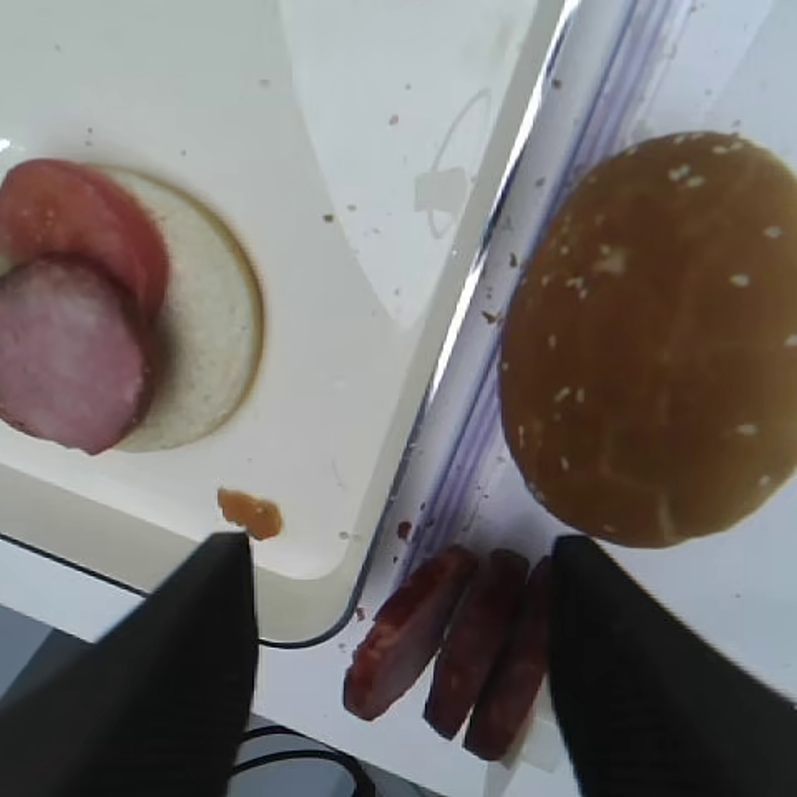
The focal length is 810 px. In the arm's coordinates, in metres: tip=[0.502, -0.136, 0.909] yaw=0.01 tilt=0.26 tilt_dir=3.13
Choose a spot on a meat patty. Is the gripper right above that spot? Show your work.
Meat patty: at (53, 341)
Spot straight below the gripper: (491, 387)
Error right in the picture ≈ -0.128 m
Error up in the picture ≈ -0.004 m
Picture right, in the arm's axes = (cos(yaw), sin(yaw)) = (cos(0.01), sin(0.01)) = (1.000, 0.010)
Picture up, in the arm's axes = (-sin(yaw), cos(yaw)) = (-0.010, 1.000)
Move = error right × picture right + error up × picture up = -0.128 × (1.000, 0.010) + (-0.004) × (-0.010, 1.000) = (-0.128, -0.005) m
Target = tip + move = (0.502, -0.136) + (-0.128, -0.005) = (0.374, -0.141) m
Distance to move = √((-0.128)² + (-0.005)²) = 0.128 m
Lined up (within 0.02 m)? 0.128 ≥ 0.02, so no
